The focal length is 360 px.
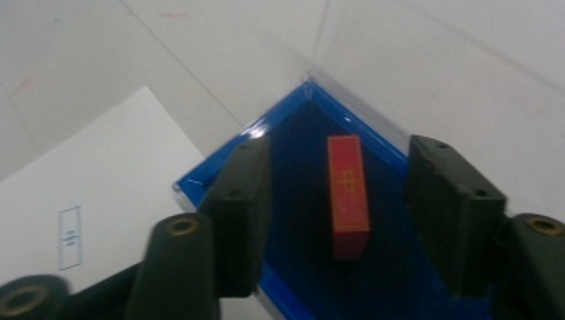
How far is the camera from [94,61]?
0.759ft

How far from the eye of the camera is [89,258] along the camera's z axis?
6.80 inches

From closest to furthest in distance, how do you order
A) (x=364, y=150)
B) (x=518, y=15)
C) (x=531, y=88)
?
(x=364, y=150)
(x=531, y=88)
(x=518, y=15)

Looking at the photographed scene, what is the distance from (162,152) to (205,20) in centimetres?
9.9

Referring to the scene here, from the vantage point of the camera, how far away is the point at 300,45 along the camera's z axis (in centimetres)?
21.6

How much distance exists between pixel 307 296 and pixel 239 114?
10.3 cm

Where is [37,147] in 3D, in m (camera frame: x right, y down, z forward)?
(-0.135, -0.007, 0.207)

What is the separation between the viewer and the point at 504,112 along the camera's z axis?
6.94 inches

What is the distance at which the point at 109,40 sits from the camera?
239 mm

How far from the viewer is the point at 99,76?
22.5 centimetres

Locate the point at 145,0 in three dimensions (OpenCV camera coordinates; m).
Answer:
(-0.096, -0.112, 0.253)

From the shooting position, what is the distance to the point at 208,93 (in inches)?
8.17

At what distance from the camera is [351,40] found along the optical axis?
21.2cm

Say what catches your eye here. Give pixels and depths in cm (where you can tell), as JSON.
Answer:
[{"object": "clear box", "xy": [486, 71]}, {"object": "red block", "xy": [348, 195], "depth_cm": 11.0}]

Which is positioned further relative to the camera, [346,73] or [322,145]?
[346,73]

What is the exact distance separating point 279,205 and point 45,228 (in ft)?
0.388

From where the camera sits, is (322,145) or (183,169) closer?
(322,145)

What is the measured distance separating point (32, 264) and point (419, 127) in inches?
7.76
